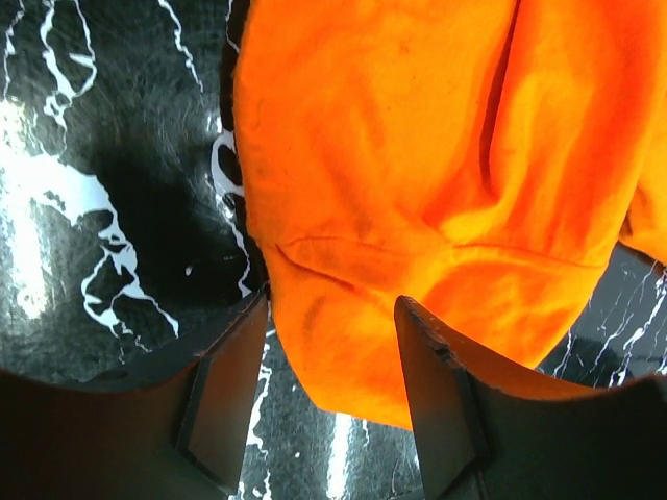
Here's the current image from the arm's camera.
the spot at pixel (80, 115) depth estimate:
0.110 m
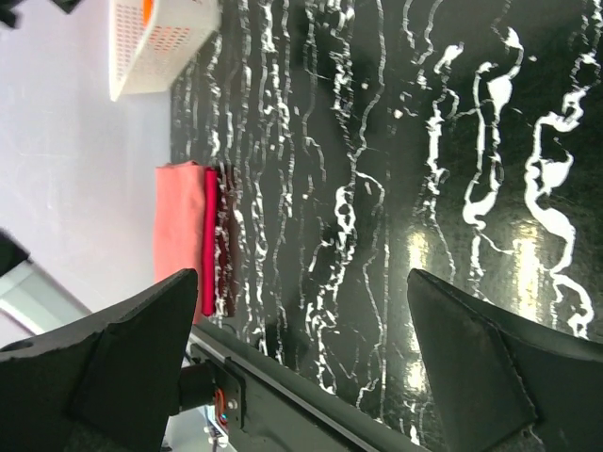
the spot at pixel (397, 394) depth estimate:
0.296 m
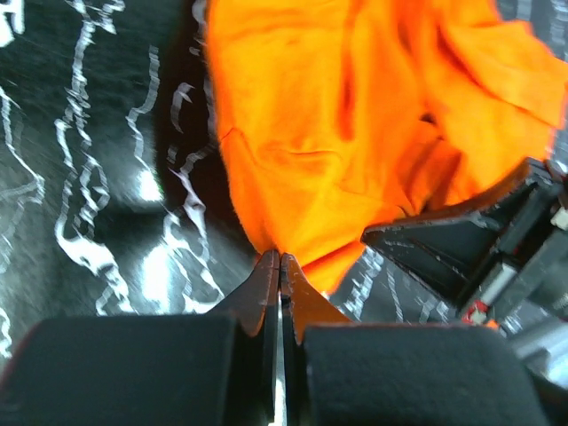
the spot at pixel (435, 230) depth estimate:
0.230 m
